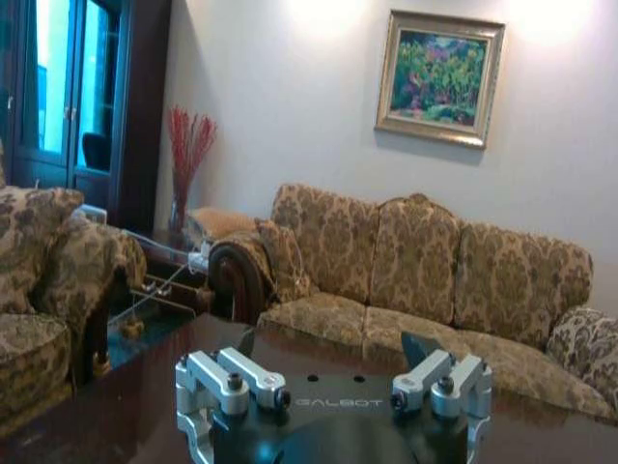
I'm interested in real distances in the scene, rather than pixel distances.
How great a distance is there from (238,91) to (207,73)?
0.991ft

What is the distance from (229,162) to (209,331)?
1.719 m

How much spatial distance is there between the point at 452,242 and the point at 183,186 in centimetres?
202.9

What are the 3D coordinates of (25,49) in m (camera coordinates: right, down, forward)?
(-2.297, -1.103, 2.503)

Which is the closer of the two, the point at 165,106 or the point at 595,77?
the point at 595,77

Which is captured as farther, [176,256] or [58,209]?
[176,256]

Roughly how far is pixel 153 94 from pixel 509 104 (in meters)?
2.723

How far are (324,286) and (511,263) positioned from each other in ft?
3.815

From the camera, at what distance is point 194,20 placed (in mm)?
2622

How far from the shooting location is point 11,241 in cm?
109.2

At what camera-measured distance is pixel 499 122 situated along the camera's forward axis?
7.256 feet

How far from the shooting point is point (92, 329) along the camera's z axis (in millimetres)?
1169

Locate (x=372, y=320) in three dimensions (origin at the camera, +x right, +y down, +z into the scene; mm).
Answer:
(325, 353, 1719)

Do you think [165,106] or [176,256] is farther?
[165,106]

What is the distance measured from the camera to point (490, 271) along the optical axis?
6.369ft

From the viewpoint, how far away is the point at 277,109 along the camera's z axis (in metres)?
2.518

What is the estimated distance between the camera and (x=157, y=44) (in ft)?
8.317

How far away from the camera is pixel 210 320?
3.801 feet

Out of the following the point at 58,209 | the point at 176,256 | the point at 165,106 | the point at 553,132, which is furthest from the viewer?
the point at 165,106

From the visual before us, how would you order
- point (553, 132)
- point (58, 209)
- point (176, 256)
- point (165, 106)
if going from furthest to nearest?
point (165, 106)
point (553, 132)
point (176, 256)
point (58, 209)

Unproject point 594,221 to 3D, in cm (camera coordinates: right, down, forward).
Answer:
(192.0, -6.2, 212.2)

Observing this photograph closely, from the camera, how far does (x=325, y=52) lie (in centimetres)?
242.6

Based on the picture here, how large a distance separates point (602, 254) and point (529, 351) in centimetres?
95.7
